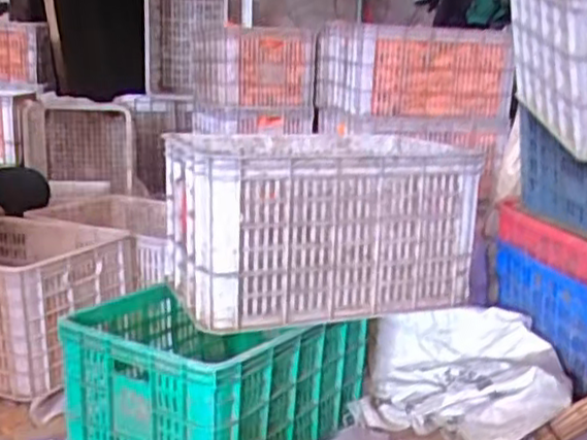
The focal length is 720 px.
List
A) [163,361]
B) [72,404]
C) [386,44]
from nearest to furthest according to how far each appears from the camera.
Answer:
[163,361] < [72,404] < [386,44]

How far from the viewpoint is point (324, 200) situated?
45.82 inches

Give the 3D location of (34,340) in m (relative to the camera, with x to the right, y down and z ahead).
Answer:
(-0.500, 0.233, 1.419)

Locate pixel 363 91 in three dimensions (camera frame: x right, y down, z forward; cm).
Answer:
(20.0, -36.8, 206.3)

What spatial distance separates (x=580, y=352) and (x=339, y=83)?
47.20 inches

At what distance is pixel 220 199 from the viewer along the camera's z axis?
1.10 m

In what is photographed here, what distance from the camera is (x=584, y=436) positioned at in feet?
3.91

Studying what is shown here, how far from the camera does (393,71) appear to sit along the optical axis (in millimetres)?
2039

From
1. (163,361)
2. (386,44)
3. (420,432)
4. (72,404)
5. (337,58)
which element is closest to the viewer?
(163,361)

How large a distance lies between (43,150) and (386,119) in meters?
1.43

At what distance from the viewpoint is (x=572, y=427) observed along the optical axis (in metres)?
1.20

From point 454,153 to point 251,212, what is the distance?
0.38 metres

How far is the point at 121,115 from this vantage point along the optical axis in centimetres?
277.3

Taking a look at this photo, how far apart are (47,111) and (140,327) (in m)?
1.57

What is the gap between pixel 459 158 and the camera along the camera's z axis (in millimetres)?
1223

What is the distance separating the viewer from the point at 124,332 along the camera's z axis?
4.364 feet

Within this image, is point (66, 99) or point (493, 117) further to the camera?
point (66, 99)

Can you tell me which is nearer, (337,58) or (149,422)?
(149,422)

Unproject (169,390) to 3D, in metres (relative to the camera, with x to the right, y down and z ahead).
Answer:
(-0.181, 0.249, 1.066)

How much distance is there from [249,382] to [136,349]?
17.7 cm

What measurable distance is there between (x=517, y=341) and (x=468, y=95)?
0.87 metres

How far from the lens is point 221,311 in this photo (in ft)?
3.74

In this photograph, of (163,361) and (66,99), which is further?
(66,99)
